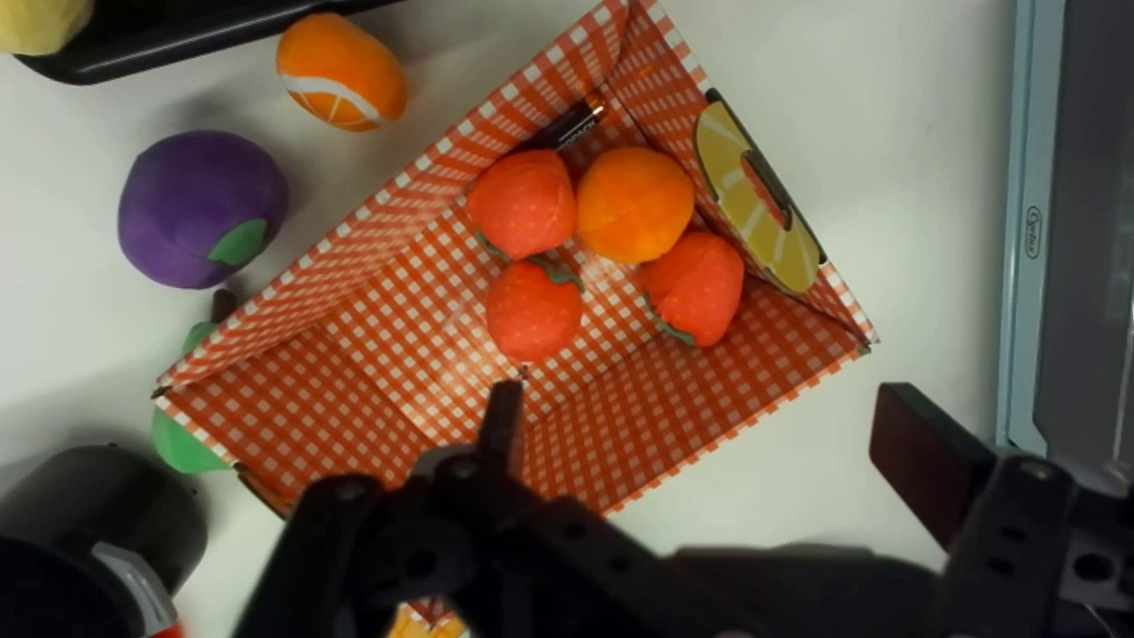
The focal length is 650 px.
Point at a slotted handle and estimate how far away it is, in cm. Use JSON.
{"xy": [752, 200], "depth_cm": 23.8}
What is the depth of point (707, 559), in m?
0.10
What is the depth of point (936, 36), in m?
0.33
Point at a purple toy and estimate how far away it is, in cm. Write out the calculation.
Location: (199, 196)
Edges: (147, 276), (247, 139)
Size in pixels = √((247 - 147)² + (276 - 139)²) = 170 px
Actual size ≈ 8.0 cm
Distance = focal length · actual size / size in pixels = 650 · 8.0 / 170 = 30.6 cm
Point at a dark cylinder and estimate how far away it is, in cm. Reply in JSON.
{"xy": [567, 124], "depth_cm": 32.2}
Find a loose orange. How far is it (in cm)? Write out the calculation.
Location: (341, 70)
Edges: (314, 116), (369, 33)
Size in pixels = √((369 - 314)² + (116 - 33)²) = 100 px
Actual size ≈ 4.5 cm
Distance = focal length · actual size / size in pixels = 650 · 4.5 / 100 = 29.2 cm
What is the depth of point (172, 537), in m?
0.38
